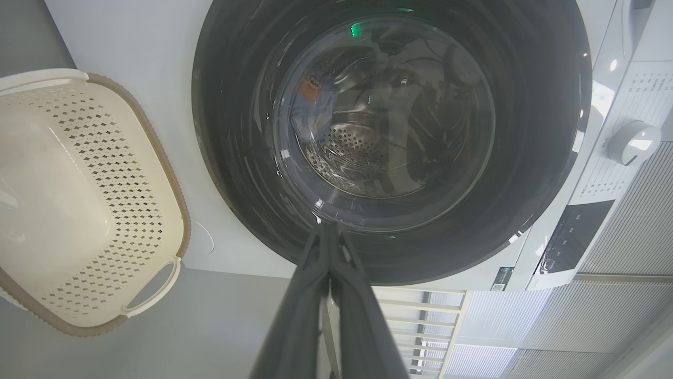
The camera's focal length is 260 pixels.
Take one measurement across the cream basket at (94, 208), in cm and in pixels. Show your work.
Physical size ≈ 30.1 cm
Endpoints: (94, 75), (94, 335)
Size in pixels = 335 - 75 = 260 px
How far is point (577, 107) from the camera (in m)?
0.241
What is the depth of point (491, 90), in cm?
29.4
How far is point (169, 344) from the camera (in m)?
0.538
